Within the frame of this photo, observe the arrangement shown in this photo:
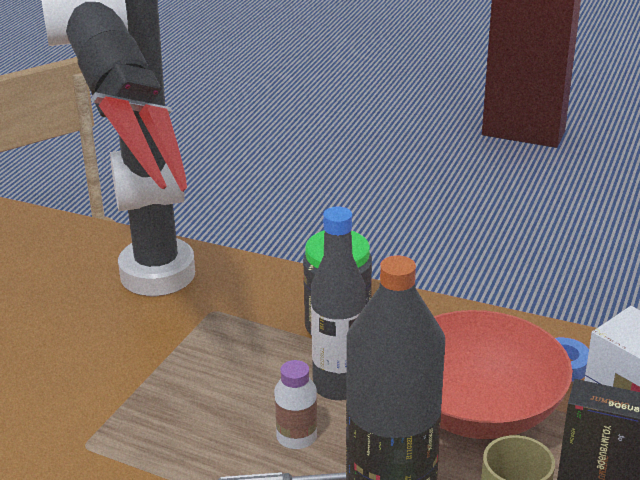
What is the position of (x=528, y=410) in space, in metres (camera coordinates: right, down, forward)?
(0.232, 0.190, 1.235)

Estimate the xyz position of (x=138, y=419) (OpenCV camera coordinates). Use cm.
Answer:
(-20.3, 20.1, 124.4)

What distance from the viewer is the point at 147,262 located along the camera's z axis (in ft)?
4.710

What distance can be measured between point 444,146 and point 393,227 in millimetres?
554

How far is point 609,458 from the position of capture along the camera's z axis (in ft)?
3.294

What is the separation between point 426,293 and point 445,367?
0.169m

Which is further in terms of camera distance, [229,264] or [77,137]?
[77,137]

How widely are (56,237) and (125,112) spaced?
553 millimetres

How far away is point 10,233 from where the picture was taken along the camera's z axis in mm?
1577

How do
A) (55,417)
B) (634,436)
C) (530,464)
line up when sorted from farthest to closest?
(55,417), (530,464), (634,436)

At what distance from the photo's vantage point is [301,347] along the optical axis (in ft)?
4.427

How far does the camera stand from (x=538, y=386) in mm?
1253

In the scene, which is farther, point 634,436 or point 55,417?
point 55,417

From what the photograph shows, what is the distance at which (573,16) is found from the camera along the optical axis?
3524 millimetres

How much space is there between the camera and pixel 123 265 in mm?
1443

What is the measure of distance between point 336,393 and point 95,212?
138.1 centimetres

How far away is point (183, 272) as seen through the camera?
144.1 cm
